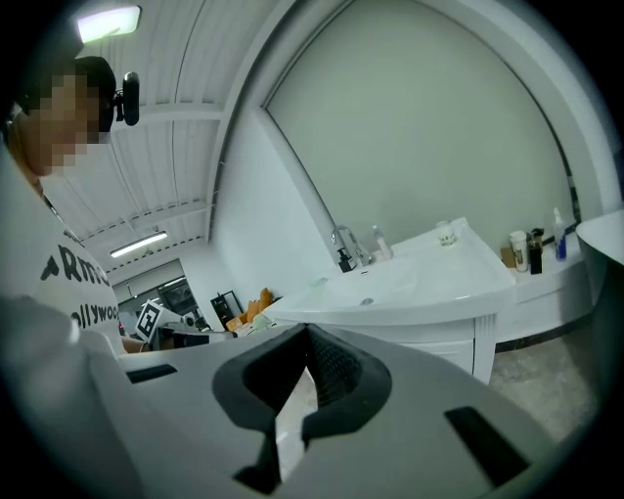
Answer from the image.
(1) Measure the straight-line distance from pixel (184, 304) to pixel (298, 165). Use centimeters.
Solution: Approximately 450.3 cm.
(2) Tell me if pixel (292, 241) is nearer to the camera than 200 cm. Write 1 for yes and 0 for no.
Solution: 1
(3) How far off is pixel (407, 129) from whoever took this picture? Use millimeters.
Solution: Around 578 mm.
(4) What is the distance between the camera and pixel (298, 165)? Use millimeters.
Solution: Pixel (298, 165) sits about 1115 mm away.
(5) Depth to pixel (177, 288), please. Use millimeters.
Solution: That's 3152 mm.
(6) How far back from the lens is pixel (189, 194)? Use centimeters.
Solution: I'd say 207.6 cm.
